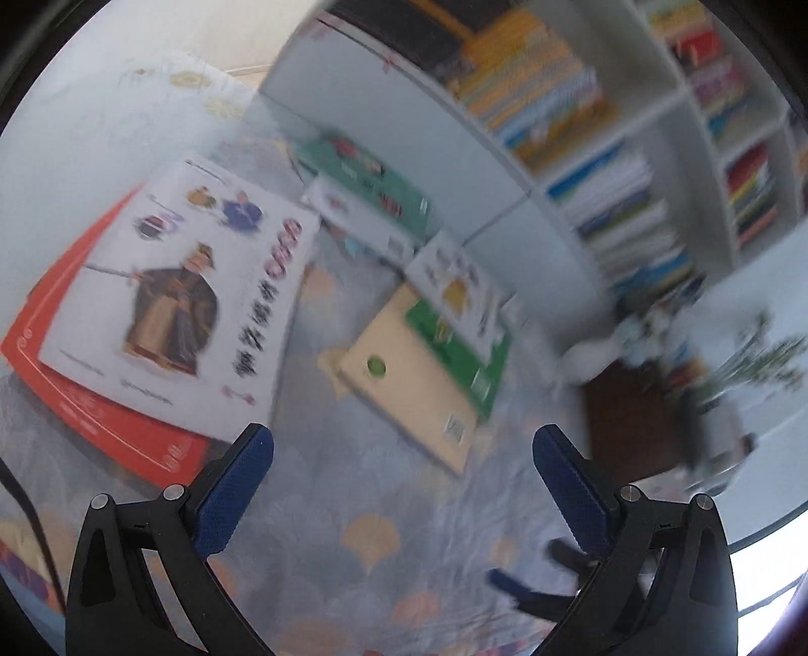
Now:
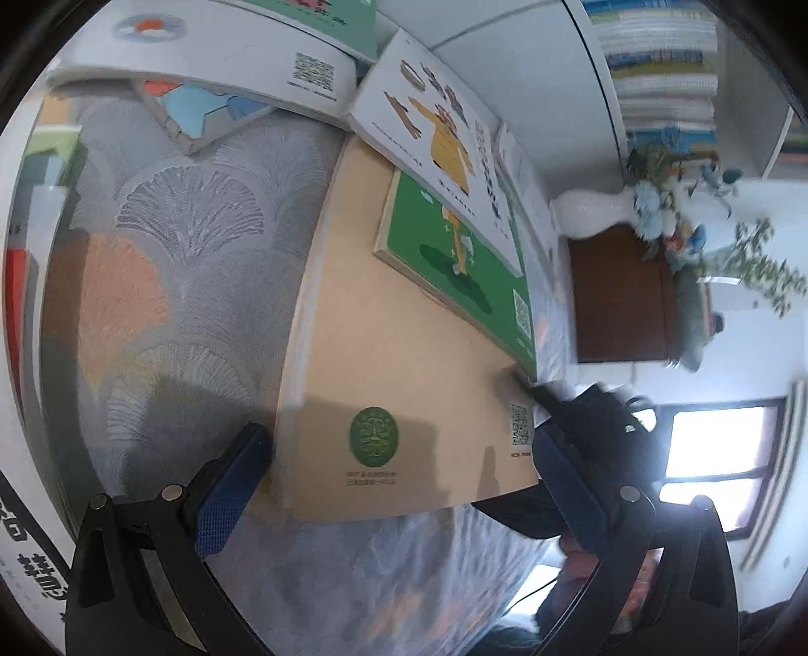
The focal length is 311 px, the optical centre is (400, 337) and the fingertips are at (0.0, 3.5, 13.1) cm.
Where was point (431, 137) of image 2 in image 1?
[444, 288]
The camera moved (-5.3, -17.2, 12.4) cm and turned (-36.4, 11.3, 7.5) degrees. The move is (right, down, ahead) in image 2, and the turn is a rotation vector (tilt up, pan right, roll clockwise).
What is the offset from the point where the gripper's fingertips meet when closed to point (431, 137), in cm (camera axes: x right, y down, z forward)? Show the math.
In image 1: (444, 288)
Lens distortion: too large to triangulate
Depth: about 16.6 cm
Right of the camera: about 1.9 cm
Down from the camera: about -12.7 cm
Offset = (right, down, depth) - fingertips = (1.9, -12.7, 16.6) - (0.0, 3.5, 13.1) = (1.9, -16.2, 3.5) cm
Between the fingers? no
